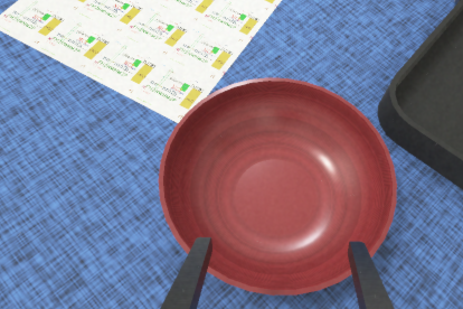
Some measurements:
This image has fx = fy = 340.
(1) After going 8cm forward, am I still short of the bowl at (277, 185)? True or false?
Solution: True
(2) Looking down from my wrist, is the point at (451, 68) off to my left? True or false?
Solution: False
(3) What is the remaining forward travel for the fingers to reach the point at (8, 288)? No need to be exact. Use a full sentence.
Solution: The point at (8, 288) lies ahead of the gripper tips, along the gripper axis, by 4cm.
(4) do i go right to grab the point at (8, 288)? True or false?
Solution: False
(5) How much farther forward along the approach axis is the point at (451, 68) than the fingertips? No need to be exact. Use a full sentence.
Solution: Ignoring sideways offset, the point at (451, 68) is ahead of the fingertips along the approach axis by 24cm.
